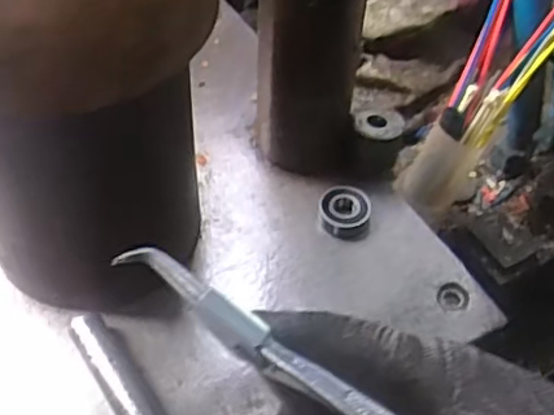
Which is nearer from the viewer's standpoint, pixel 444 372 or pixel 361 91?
pixel 444 372

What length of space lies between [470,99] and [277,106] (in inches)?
5.94

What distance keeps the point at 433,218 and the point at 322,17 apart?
0.625 ft

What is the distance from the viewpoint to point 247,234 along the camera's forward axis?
483 mm

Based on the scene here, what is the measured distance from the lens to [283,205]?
0.501 metres

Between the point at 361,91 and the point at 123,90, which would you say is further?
the point at 361,91

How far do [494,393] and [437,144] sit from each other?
1.073ft

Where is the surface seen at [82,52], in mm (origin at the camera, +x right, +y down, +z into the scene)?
(-70, -56, 270)

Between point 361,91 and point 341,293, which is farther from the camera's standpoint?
point 361,91

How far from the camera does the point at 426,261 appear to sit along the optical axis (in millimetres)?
474

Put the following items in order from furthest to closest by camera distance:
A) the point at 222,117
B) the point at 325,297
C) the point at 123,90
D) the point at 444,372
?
the point at 222,117, the point at 325,297, the point at 123,90, the point at 444,372

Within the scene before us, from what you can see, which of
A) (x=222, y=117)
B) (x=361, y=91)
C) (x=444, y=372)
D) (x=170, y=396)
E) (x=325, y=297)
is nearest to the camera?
(x=444, y=372)

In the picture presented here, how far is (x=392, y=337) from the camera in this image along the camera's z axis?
0.865 feet

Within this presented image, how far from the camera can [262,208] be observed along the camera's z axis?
0.498 metres

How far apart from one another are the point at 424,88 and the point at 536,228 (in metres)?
0.163

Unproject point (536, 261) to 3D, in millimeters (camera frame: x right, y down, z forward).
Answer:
(203, 42, 594)

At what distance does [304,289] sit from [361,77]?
28.1cm

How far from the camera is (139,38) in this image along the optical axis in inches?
11.08

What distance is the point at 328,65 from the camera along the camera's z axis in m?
0.466

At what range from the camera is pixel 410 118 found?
2.236 feet

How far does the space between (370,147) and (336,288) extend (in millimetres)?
103

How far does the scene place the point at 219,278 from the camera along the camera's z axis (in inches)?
18.06

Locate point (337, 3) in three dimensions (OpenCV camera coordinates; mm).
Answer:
(35, -118, 436)
